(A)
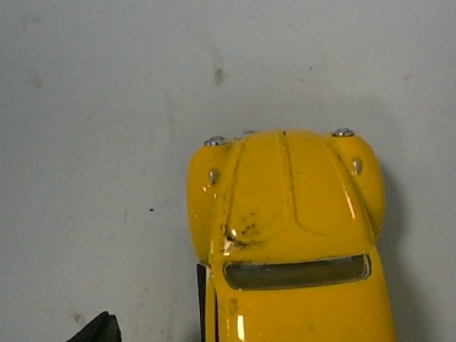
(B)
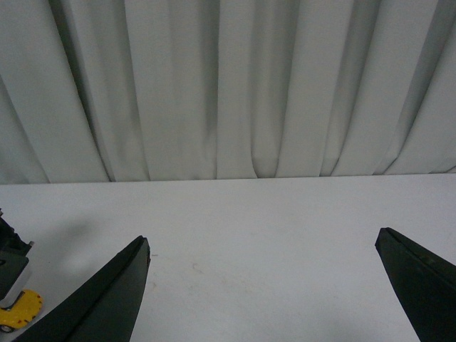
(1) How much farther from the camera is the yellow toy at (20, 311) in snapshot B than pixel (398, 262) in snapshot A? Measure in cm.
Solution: 18.8
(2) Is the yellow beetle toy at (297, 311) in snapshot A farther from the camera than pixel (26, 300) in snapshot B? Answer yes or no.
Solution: No
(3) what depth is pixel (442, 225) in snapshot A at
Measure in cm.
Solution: 13.8
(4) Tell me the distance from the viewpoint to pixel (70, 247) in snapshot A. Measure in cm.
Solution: 14.0
